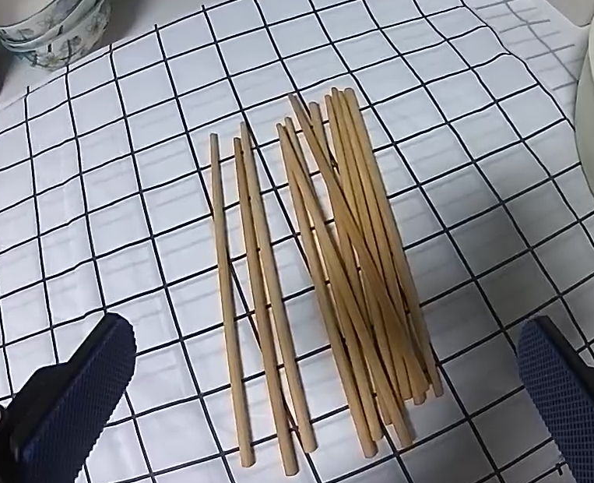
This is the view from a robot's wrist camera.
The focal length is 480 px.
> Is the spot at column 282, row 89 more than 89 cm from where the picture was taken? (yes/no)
no
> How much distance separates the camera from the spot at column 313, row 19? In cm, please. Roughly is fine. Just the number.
40
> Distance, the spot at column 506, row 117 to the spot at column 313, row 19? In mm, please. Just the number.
191
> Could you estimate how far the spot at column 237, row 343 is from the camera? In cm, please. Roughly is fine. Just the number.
30
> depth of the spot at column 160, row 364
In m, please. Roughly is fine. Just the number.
0.29
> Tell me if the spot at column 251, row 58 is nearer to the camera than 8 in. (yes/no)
no
